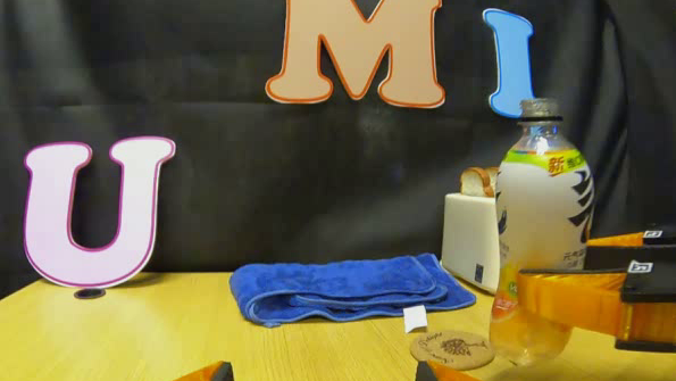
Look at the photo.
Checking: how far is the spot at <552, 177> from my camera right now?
196 millimeters, roughly.
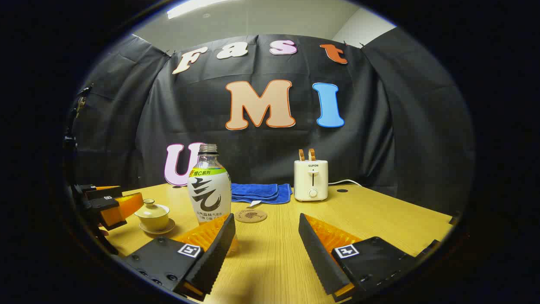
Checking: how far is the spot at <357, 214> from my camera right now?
282 millimeters, roughly.
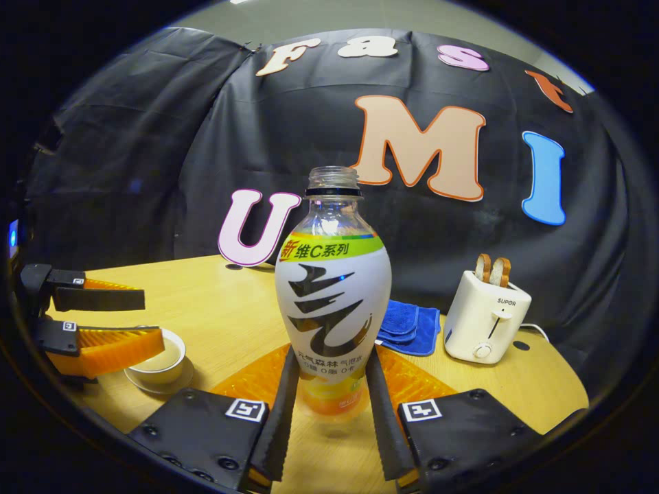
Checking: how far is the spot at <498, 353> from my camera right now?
252 millimeters, roughly.
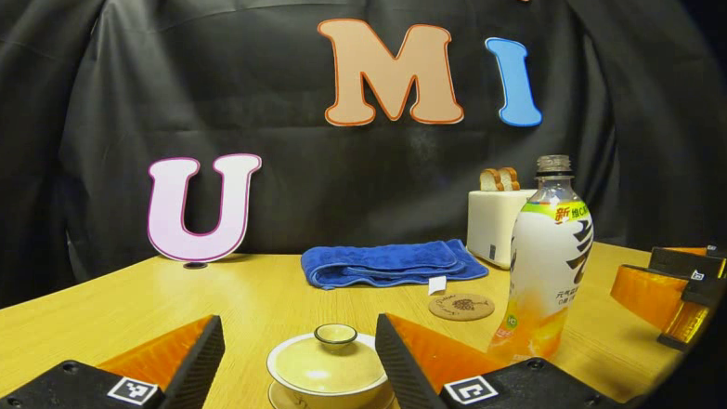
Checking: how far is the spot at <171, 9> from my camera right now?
579 millimeters, roughly.
